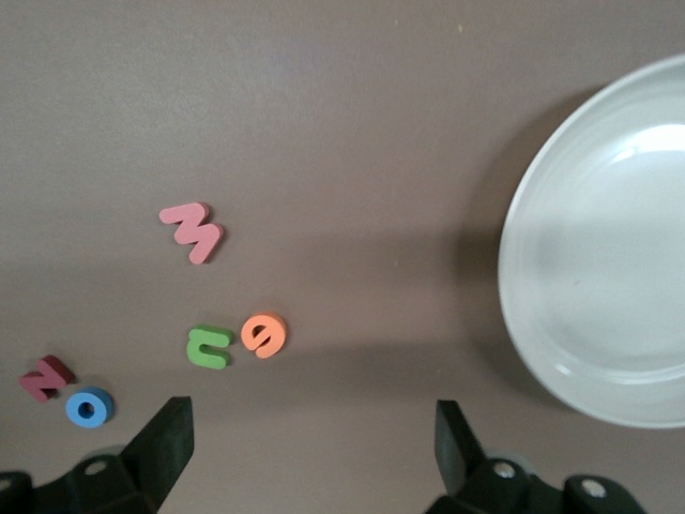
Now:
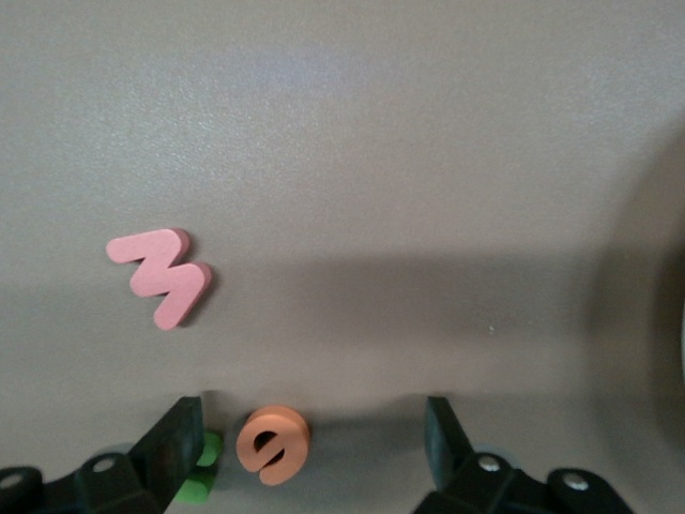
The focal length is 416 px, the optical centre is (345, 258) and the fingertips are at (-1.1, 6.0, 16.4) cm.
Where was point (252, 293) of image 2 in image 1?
[248, 242]
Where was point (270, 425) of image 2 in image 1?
[262, 321]
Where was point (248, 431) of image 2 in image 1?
[249, 324]
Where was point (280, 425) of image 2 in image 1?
[268, 322]
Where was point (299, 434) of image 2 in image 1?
[279, 327]
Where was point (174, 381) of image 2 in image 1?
[202, 297]
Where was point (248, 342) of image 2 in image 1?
[248, 272]
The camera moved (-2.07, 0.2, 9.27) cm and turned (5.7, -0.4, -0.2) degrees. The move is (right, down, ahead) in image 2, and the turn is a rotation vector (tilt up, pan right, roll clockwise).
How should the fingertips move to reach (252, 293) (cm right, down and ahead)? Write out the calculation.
Match in image 1: (248, 242)
Lens distortion: small
Corrected for the turn = (248, 242) rotated by (-5.7, 0.4, 0.2) degrees = (251, 283)
Parallax in y = 283 - 293 = -10 px
Pixels from centre = 283 - 258 = 25 px
Depth = (focal length × move down - pixels from centre × move ahead) / parallax = (416 × 0.2 - 25 × 9.27) / (-10) = (83.2 - 231.75) / (-10) = -148.55 / (-10) = 14.9 cm
Right of the camera = (x - centre x) × depth / focal length = (252 - 345) × 14.9 / 416 = -3.3 cm
Down from the camera = (y - centre y) × depth / focal length = (293 - 258) × 14.9 / 416 = 1.3 cm
Offset = (right, down, depth) - fingertips = (-3.3, 1.3, 14.9) - (-1.1, 6.0, 16.4) = (-2.2, -4.7, -1.5) cm
Between the fingers? no
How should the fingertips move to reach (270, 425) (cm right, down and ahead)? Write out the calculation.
Match in image 1: (262, 321)
Lens distortion: small
Corrected for the turn = (262, 321) rotated by (-5.7, 0.4, 0.2) degrees = (263, 364)
Parallax in y = 364 - 425 = -61 px
Pixels from centre = 364 - 258 = 106 px
Depth = (focal length × move down - pixels from centre × move ahead) / parallax = (416 × 0.2 - 106 × 9.27) / (-61) = (83.2 - 982.62) / (-61) = -899.42 / (-61) = 14.7 cm
Right of the camera = (x - centre x) × depth / focal length = (270 - 345) × 14.7 / 416 = -2.7 cm
Down from the camera = (y - centre y) × depth / focal length = (425 - 258) × 14.7 / 416 = 5.9 cm
Offset = (right, down, depth) - fingertips = (-2.7, 5.9, 14.7) - (-1.1, 6.0, 16.4) = (-1.6, -0.1, -1.7) cm
Between the fingers? yes
